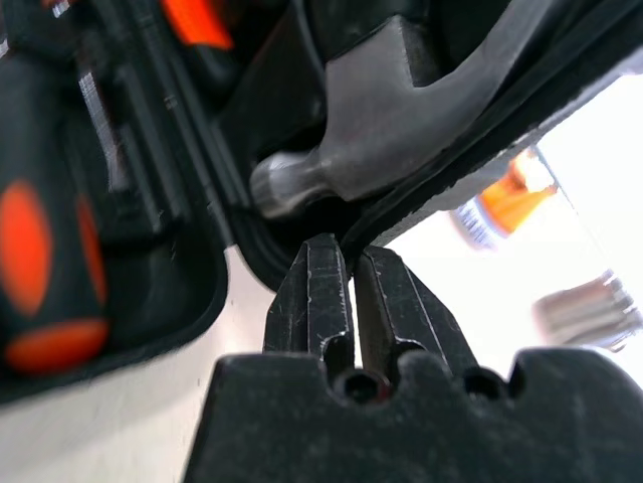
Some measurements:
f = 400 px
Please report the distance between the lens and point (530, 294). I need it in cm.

roughly 41.2 centimetres

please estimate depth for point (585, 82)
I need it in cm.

roughly 7.8 centimetres

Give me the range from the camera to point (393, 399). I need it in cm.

roughly 5.3 centimetres

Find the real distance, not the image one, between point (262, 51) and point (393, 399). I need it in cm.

roughly 11.7 centimetres

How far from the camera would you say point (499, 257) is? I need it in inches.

roughly 15.9 inches

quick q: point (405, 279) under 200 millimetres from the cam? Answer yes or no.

yes

